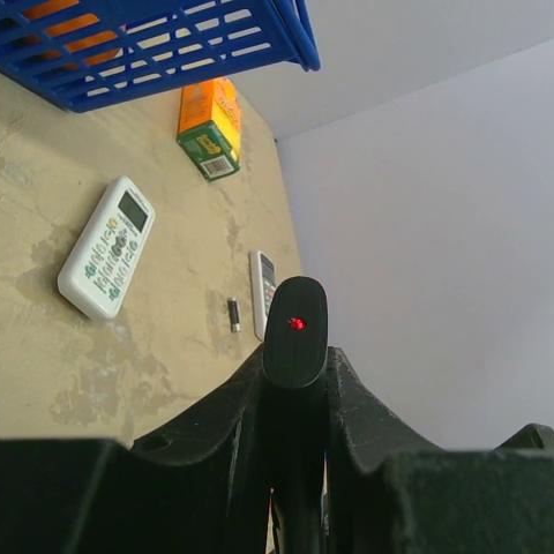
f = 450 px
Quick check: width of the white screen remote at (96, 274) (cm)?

Looks like 4.9 cm.

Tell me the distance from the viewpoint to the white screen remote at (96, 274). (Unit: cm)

Its depth is about 31.8 cm.

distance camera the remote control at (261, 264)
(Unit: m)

Approximately 0.642 m.

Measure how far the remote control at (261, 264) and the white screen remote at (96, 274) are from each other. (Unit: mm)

roughly 332 mm

